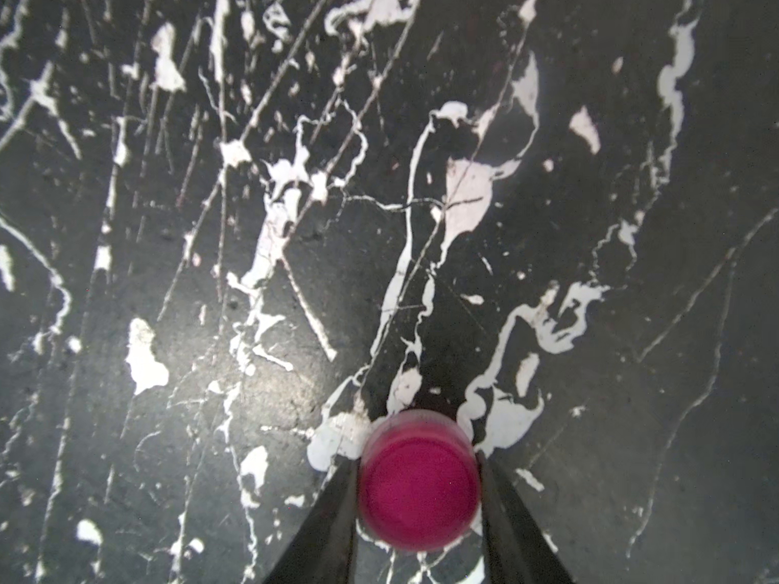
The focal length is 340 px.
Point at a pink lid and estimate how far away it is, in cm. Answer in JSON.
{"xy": [419, 472], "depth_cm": 8.7}
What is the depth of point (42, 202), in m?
0.088
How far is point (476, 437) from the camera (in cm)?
10.1
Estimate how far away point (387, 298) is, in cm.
9.4
